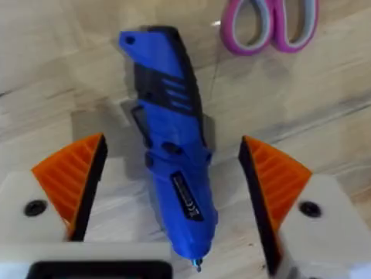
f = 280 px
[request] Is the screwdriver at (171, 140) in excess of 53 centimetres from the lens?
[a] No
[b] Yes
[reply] a
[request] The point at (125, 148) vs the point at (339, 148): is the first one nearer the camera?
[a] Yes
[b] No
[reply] a
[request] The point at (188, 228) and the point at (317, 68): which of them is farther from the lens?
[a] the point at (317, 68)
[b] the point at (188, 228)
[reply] a
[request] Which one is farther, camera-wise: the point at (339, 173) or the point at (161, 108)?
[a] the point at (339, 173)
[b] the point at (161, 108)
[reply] a
